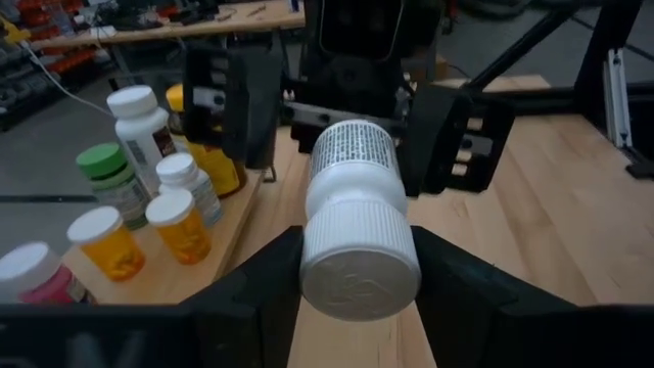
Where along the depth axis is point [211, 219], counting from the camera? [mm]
383 millimeters.

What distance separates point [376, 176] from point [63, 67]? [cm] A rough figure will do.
444 centimeters.

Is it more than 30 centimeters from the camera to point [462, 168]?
No.

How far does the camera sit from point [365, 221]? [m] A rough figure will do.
0.09 meters.

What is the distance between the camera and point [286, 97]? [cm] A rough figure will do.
19 centimeters.

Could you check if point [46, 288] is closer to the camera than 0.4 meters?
Yes.

